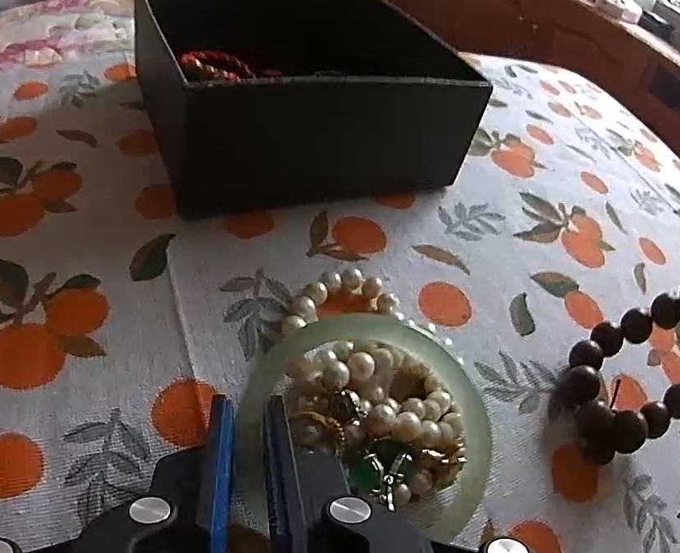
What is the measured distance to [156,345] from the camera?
0.14 m

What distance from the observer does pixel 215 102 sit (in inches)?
5.82

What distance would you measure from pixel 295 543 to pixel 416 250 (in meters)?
0.14

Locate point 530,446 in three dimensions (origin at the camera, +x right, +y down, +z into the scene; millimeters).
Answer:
(64, 54, 152)

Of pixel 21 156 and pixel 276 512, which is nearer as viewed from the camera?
pixel 276 512

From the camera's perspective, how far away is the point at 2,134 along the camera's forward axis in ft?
0.64

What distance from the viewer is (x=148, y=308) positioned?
152 millimetres

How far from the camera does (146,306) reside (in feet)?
0.50

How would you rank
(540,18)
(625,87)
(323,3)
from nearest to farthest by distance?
(323,3)
(625,87)
(540,18)

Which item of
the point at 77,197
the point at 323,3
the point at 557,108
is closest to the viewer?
the point at 77,197

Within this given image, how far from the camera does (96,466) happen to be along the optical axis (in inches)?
4.52

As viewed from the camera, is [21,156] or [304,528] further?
[21,156]

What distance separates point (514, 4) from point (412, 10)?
0.48 metres

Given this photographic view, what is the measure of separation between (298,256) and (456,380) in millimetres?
73

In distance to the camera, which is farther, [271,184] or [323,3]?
[323,3]

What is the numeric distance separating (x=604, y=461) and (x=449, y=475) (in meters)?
0.07

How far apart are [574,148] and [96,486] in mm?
327

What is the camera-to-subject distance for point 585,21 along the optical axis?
1.16 metres

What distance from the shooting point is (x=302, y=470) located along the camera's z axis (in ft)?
0.30

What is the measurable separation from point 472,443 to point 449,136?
126 mm

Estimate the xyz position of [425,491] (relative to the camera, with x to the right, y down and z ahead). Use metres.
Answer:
(0.024, 0.056, 0.124)

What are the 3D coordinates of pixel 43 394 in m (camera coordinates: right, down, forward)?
(-0.083, 0.034, 0.123)

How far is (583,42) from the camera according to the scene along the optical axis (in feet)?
3.92
